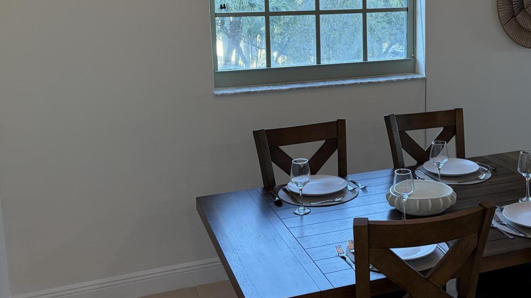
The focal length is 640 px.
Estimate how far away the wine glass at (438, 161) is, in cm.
302.5
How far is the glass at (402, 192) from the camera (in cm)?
259.3
